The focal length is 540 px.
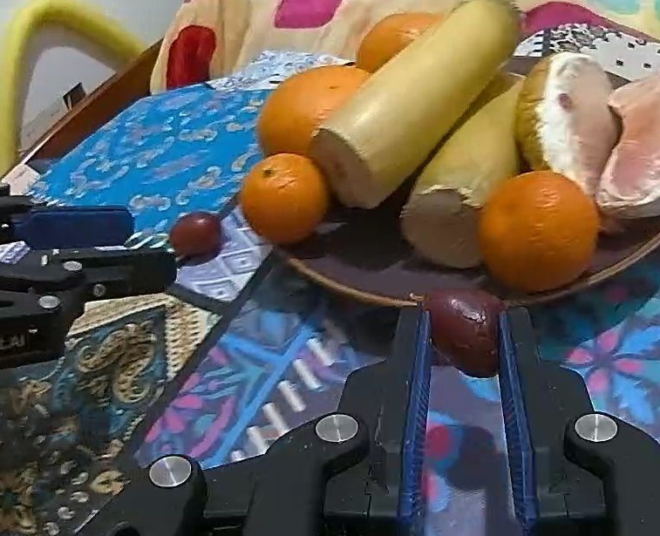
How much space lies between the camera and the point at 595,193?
0.543 feet

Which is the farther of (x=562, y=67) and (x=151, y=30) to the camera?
(x=151, y=30)

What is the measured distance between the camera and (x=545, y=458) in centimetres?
7.2

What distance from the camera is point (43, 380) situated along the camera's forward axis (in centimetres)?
21.1

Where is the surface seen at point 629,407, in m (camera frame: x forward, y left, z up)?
(0.141, -0.087, -0.045)

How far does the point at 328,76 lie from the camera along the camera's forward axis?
8.71 inches

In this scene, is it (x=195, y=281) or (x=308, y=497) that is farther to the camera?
(x=195, y=281)

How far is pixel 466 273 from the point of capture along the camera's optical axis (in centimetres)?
18.5

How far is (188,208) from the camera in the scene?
10.81 inches

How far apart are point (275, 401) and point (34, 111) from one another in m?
1.293

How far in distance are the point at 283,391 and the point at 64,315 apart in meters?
0.076

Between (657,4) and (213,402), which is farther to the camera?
(657,4)

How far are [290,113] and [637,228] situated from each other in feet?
0.469

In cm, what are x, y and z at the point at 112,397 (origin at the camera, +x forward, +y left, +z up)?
(19.6, 8.7, -5.2)

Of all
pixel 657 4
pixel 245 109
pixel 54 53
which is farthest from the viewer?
pixel 54 53

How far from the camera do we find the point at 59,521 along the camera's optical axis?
159 millimetres

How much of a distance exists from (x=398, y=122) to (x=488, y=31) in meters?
0.062

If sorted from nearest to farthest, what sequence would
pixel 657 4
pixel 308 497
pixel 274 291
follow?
1. pixel 308 497
2. pixel 274 291
3. pixel 657 4

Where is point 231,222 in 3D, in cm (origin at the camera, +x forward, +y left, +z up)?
(25.7, 4.8, 2.1)

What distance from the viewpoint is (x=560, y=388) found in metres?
0.086

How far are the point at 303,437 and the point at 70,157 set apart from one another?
0.361 m

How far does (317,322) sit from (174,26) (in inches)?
26.39

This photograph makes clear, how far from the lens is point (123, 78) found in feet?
2.301
